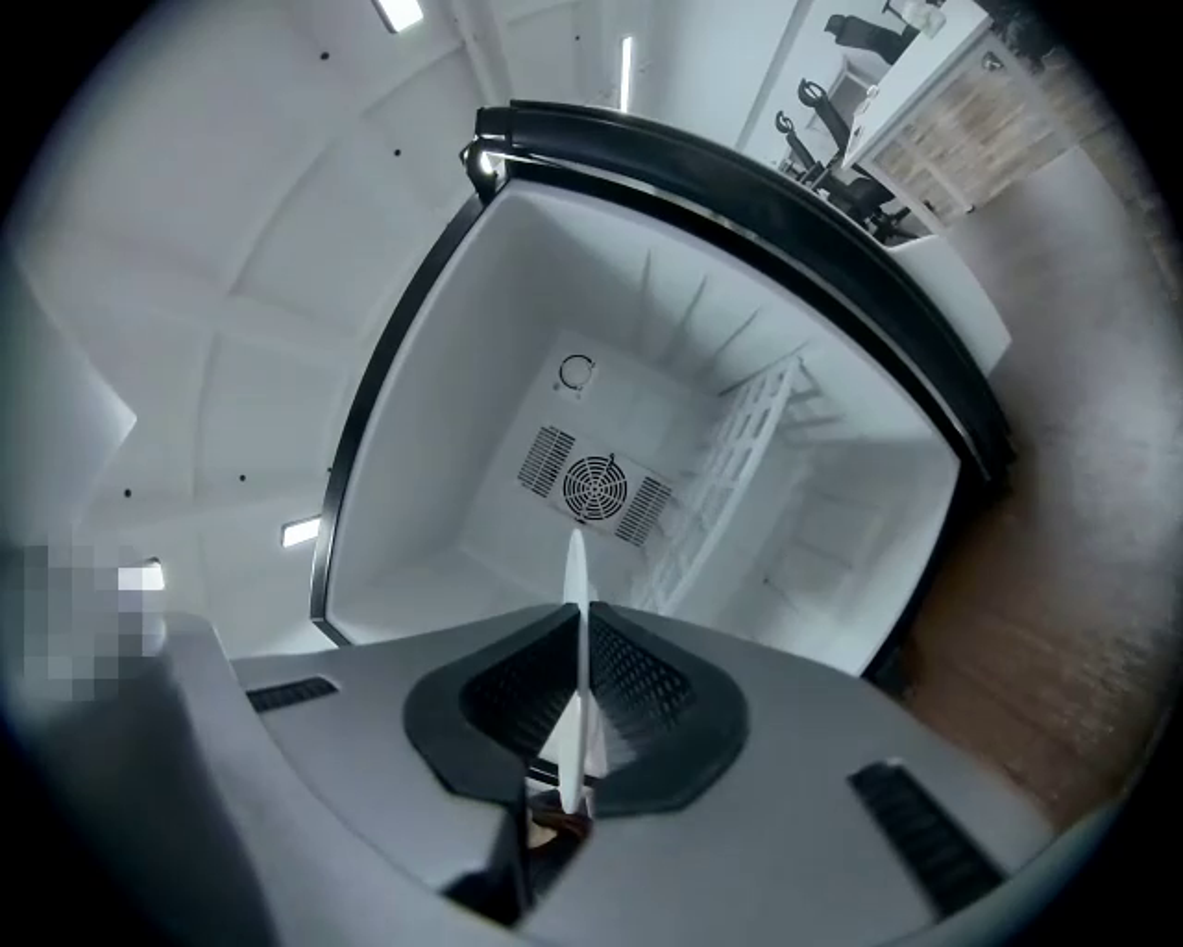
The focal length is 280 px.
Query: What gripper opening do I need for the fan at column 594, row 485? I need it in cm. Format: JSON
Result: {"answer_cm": 8.2}
